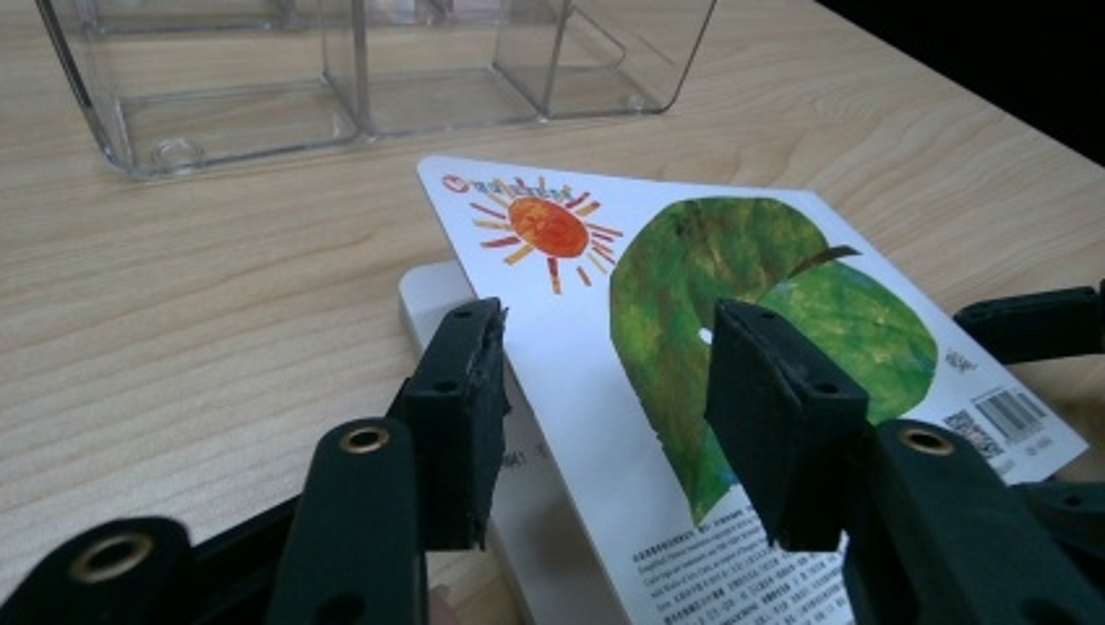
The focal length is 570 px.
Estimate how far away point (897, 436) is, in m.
0.064
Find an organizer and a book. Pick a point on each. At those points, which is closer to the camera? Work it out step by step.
Organizer: at (217, 82), depth ≈ 22.9 cm
Book: at (608, 253), depth ≈ 13.5 cm
Comparison: 13.5 < 22.9
Answer: book
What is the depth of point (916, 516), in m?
0.053
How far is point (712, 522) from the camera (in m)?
0.091
